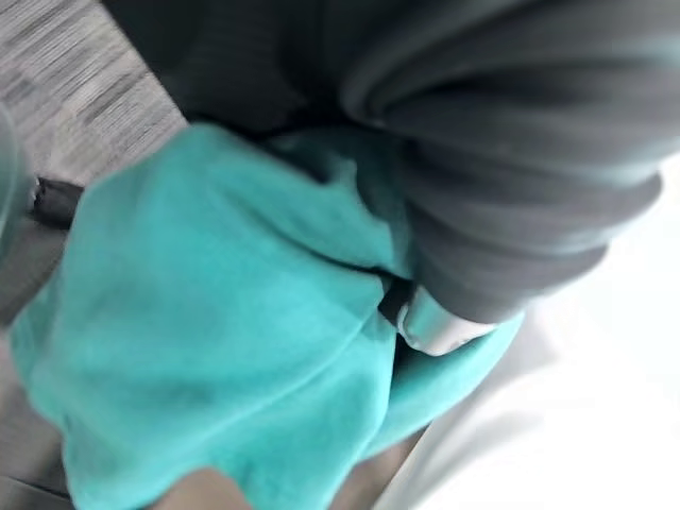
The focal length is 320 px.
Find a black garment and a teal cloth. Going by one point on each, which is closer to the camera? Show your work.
Black garment: pixel (532, 111), depth ≈ 4.8 cm
Teal cloth: pixel (206, 329), depth ≈ 8.7 cm
Comparison: 4.8 < 8.7
Answer: black garment
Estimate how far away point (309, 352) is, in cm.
8.8
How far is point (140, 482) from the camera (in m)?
0.104
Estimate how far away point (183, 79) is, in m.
0.072
